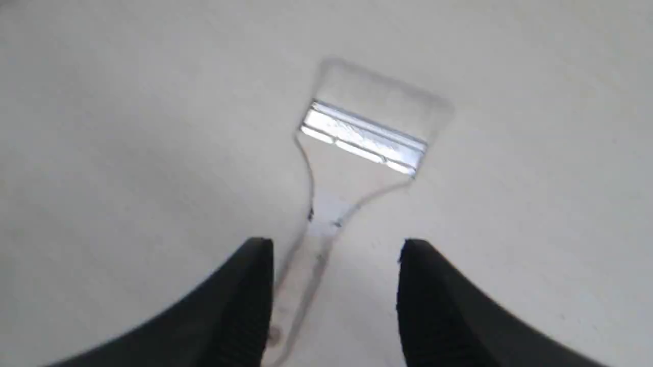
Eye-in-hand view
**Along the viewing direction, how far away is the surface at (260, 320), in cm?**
That's 10.6 cm.

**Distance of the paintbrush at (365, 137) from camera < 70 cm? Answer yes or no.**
yes

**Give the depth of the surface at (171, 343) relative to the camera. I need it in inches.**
About 2.7 in.

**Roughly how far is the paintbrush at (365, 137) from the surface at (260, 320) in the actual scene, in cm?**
Looks like 25.1 cm.

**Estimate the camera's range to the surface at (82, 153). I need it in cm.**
Somewhere near 35.5 cm.

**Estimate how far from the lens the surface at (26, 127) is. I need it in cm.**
About 36.0 cm from the camera.

